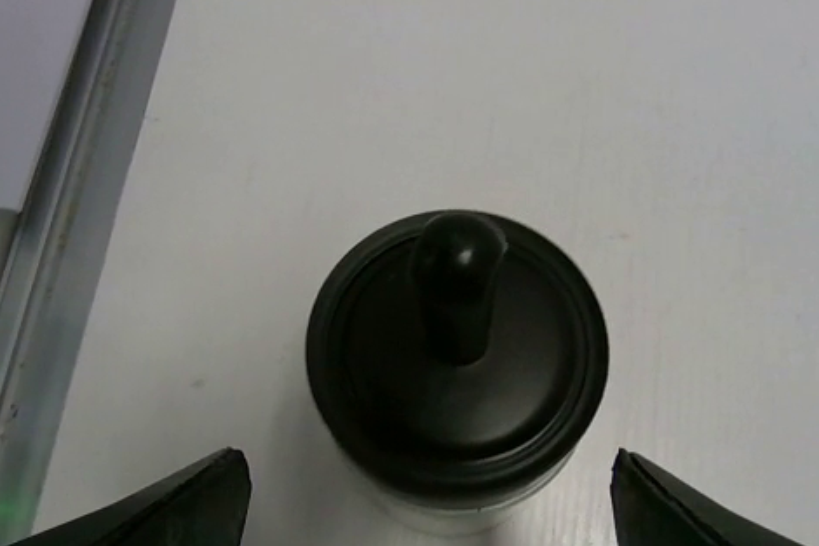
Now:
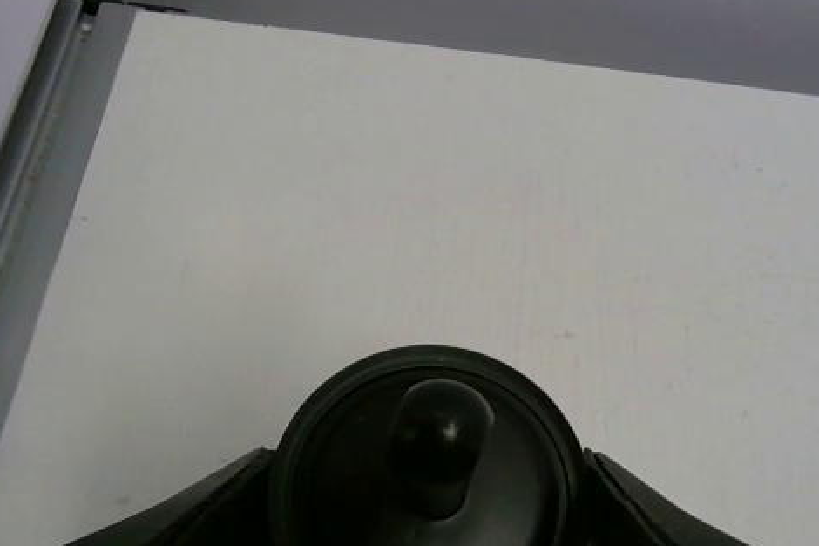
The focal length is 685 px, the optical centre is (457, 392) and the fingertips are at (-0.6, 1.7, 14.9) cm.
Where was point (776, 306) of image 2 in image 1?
out of view
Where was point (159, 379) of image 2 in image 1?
[227, 274]
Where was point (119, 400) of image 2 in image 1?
[190, 294]
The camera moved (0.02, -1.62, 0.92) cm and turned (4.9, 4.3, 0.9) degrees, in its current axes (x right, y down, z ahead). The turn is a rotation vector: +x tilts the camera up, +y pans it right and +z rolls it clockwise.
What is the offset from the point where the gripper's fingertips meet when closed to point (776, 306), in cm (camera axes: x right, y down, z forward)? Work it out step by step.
Match in image 1: out of view, so can't triangulate
Depth ≈ 27.3 cm
Right of the camera = (x − centre x) × depth ÷ focal length = (776 − 457) × 27.3 ÷ 685 = 12.7 cm
Down from the camera = (y − centre y) × depth ÷ focal length = (306 − 392) × 27.3 ÷ 685 = -3.4 cm
From the fingertips = (right, down, depth) − fingertips = (12.7, -3.4, 27.3) − (-0.6, 1.7, 14.9) = (13.3, -5.1, 12.4) cm
Between the fingers? no
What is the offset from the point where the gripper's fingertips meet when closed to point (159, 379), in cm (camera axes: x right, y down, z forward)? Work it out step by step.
Match in image 1: (227, 274)
Lens distortion: small
With the camera's turn undone = (227, 274) rotated by (-4.9, -4.3, -0.9) degrees = (170, 335)
Shift in y = 335 − 379 = -44 px
Pixels from centre = 335 − 392 = -57 px
Depth = (focal length × move down − pixels from centre × move ahead) ÷ shift = (685 × (-1.62) − (-57) × 0.92) ÷ (-44) = (-1109.7 − (-52.44)) ÷ (-44) = -1057.26 ÷ (-44) = 24.0 cm
Right of the camera = (x − centre x) × depth ÷ focal length = (159 − 457) × 24.0 ÷ 685 = -10.4 cm
Down from the camera = (y − centre y) × depth ÷ focal length = (379 − 392) × 24.0 ÷ 685 = -0.5 cm
From the fingertips = (right, down, depth) − fingertips = (-10.4, -0.5, 24.0) − (-0.6, 1.7, 14.9) = (-9.8, -2.2, 9.1) cm
Between the fingers? no
